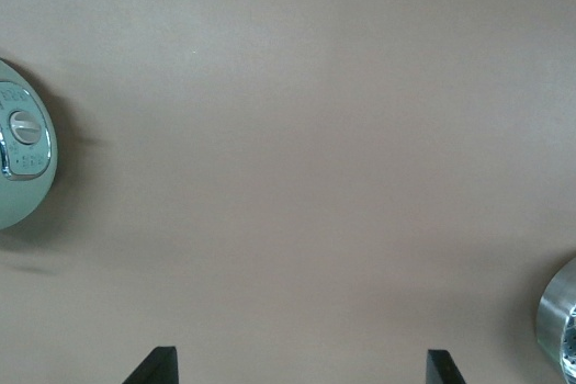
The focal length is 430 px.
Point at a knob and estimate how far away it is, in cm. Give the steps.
Pixel: (25, 126)
Edge pixels: (26, 112), (26, 144)
Size in the image = 144 - 112 = 32 px
True size ~ 3.9 cm
Distance = focal length * true size / size in the image = 430 * 3.9 / 32 = 52.4 cm
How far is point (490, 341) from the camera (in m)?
0.64
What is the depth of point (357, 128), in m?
0.58
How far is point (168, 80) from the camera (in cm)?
57.3
